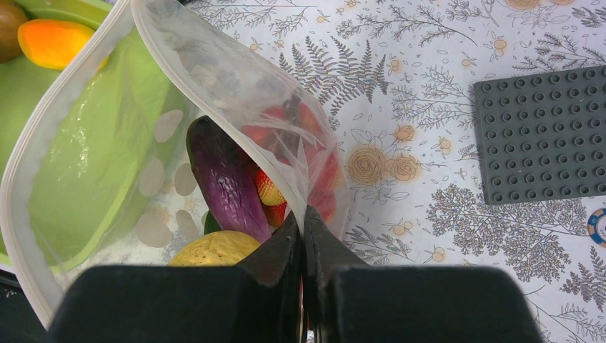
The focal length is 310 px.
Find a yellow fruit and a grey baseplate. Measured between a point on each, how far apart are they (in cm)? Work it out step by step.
Yellow fruit: pixel (215, 250), depth ≈ 19.9 cm
Grey baseplate: pixel (544, 143), depth ≈ 30.6 cm
Offset across the image ≈ 30.8 cm
Depth offset = 30.6 - 19.9 = 10.7 cm
Total distance = sqrt(offset across the image^2 + depth offset^2) = sqrt(30.8^2 + 10.7^2) = 32.6 cm
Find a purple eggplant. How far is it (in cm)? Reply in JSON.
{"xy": [224, 179], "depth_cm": 24.3}
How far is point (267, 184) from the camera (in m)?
0.25
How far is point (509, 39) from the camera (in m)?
0.34
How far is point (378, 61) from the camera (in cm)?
35.9
